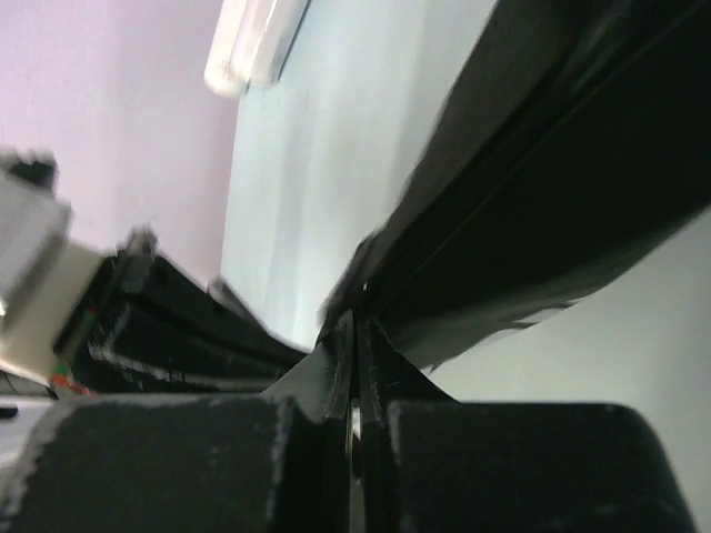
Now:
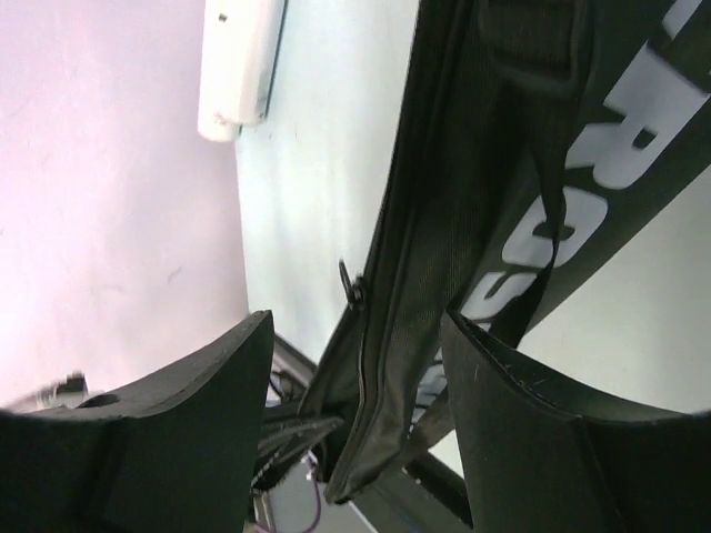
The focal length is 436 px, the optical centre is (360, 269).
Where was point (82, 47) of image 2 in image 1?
out of view
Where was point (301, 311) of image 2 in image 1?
[274, 287]
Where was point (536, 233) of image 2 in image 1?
moved
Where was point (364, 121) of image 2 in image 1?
[380, 111]
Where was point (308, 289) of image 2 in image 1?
[286, 266]
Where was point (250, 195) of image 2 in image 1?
[245, 157]
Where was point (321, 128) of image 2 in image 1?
[333, 106]
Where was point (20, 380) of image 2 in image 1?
out of view
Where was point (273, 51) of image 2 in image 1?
[300, 14]
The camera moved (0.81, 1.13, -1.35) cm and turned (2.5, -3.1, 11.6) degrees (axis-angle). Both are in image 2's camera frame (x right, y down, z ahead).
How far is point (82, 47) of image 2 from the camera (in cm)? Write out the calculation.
In image 1: out of view, so can't triangulate
Depth ≈ 65.9 cm
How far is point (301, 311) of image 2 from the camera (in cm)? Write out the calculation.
In image 1: (274, 287)
Lens distortion: small
Without the rotation = (274, 287) rotated by (-2.5, 3.1, -11.6) degrees = (305, 320)
Disparity in y = 320 − 311 = 9 px, too small to triangulate
Depth ≈ 63.4 cm
